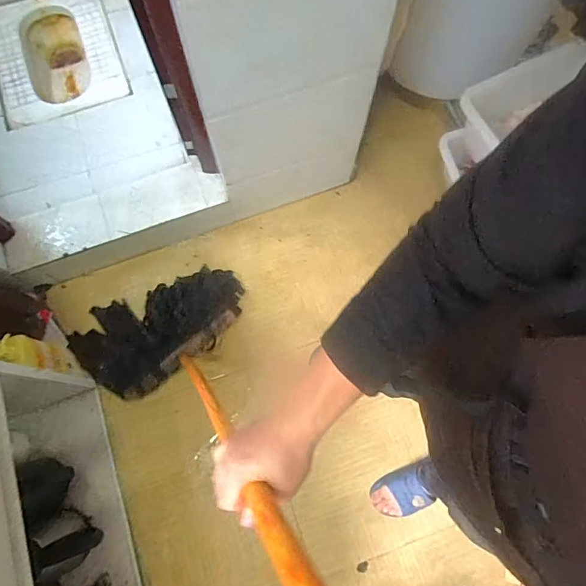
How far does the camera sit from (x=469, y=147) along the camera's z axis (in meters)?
1.131

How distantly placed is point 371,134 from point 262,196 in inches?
16.75

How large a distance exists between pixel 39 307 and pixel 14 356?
25.9 cm

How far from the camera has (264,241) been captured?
140.8 centimetres

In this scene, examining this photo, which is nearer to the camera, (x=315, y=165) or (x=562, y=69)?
(x=562, y=69)

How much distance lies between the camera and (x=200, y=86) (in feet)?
2.928

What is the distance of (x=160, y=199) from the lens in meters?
1.252

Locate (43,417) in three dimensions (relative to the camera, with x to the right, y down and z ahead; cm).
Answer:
(-64.1, 31.8, 115.5)

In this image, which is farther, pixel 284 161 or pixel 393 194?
pixel 393 194

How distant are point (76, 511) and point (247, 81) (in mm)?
1086

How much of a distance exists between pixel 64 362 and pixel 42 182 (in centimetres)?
49.8

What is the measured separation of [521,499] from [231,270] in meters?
1.113

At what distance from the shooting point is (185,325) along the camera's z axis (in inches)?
49.53

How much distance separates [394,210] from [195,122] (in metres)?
0.677

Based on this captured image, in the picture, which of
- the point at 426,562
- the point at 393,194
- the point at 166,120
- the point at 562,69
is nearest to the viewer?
the point at 562,69

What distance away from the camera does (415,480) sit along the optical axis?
3.896ft

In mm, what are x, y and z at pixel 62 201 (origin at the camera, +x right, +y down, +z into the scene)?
(-628, -250, 1217)

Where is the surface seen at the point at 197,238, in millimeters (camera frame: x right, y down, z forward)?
(-293, -167, 1384)

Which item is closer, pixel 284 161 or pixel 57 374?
pixel 57 374

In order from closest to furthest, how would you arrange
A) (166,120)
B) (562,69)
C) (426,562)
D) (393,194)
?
(562,69) → (426,562) → (166,120) → (393,194)

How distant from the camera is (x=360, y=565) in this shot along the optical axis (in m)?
1.176

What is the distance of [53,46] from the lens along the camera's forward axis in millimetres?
1448

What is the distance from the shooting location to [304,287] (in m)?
1.368
